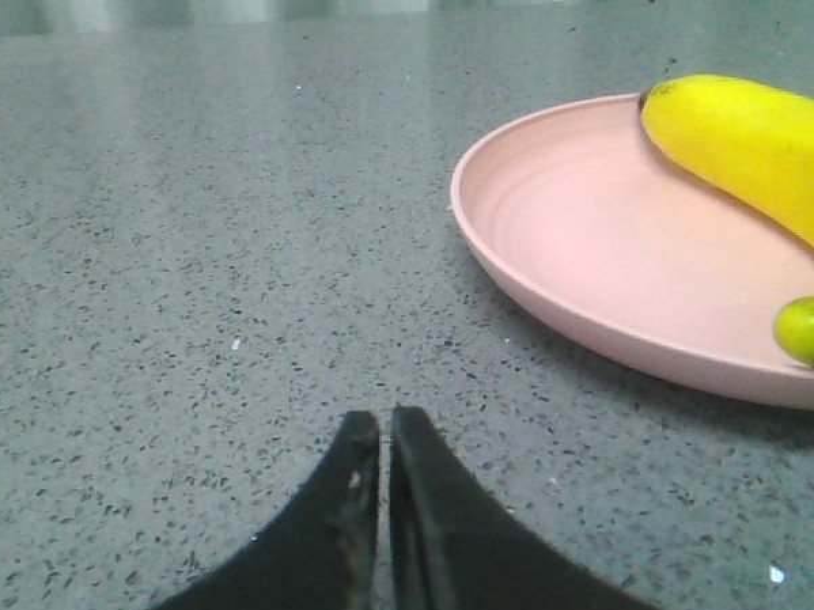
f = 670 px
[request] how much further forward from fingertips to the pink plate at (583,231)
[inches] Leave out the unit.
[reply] 6.2
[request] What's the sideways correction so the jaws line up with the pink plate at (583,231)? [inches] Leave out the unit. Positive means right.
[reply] 3.3
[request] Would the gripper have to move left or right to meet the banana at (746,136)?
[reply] right
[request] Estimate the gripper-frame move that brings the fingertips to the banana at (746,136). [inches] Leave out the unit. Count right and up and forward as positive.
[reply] 5.5, 1.6, 6.2
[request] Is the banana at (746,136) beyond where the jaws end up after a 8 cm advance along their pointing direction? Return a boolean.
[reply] true
